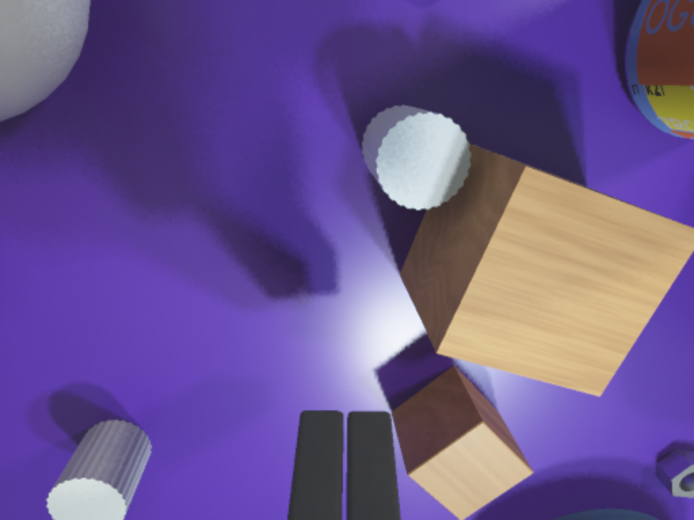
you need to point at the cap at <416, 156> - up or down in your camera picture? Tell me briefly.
Up from the camera's view.
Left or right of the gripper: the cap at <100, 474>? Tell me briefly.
Left, I think.
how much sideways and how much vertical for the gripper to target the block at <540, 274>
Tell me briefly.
4.2 centimeters right and 4.4 centimeters up.
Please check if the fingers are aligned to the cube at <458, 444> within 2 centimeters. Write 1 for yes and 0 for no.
0
